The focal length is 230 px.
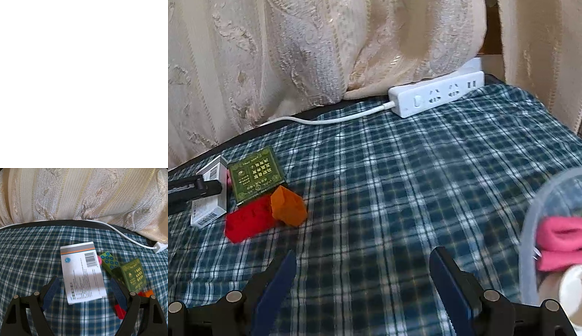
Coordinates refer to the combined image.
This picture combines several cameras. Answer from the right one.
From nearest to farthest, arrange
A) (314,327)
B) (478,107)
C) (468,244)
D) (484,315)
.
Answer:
1. (484,315)
2. (314,327)
3. (468,244)
4. (478,107)

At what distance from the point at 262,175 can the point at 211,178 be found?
110 mm

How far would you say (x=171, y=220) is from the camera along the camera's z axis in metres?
0.276

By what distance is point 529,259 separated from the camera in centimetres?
11.5

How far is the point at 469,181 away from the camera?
22.2 centimetres

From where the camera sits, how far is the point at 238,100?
0.386 metres

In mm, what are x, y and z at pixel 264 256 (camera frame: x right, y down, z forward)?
(-112, 87, 196)

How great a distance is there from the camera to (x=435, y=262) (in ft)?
0.325

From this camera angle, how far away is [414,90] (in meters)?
0.329

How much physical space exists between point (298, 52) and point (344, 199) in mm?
238

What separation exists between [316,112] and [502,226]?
0.385m

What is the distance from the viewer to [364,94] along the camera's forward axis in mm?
391

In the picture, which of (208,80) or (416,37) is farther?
(208,80)

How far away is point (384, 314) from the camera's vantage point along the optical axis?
5.46 inches

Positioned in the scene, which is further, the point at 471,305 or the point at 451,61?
the point at 451,61

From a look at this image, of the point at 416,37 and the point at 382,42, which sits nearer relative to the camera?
the point at 416,37

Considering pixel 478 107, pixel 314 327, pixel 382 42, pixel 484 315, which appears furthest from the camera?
pixel 382 42

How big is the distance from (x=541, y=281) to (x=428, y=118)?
0.270m

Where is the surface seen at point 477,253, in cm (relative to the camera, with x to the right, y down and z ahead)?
(8.3, 6.7, 16.0)

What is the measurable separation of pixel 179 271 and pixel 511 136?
0.480 meters

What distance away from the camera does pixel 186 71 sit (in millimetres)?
318

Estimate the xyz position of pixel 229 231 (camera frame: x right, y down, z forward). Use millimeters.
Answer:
(-157, 66, 202)

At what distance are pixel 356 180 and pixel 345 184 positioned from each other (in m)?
0.014
